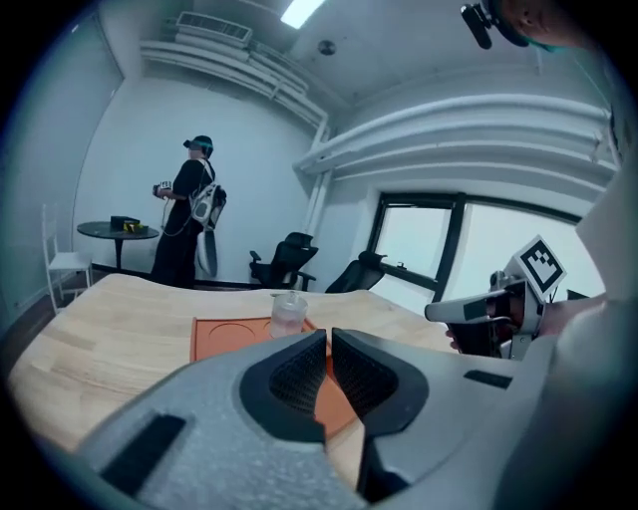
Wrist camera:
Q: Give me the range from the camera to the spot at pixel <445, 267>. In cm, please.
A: Around 112.3cm
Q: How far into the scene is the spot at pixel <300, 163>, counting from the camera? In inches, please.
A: Around 77.0in
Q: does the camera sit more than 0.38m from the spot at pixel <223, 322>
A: No
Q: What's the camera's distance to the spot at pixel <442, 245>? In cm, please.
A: Around 122.2cm
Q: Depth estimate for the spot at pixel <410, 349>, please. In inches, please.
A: Around 2.9in
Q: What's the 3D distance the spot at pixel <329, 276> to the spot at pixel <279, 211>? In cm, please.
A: Around 118.2cm
